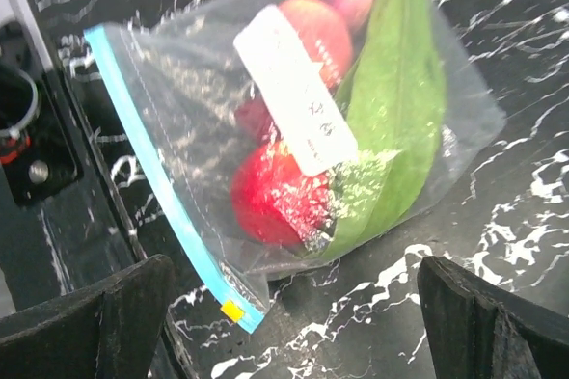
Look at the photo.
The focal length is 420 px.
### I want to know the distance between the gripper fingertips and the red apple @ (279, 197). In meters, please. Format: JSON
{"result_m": 0.126}

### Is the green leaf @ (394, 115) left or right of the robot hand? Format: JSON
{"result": "right"}

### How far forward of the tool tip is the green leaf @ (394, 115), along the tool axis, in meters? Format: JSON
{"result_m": 0.142}

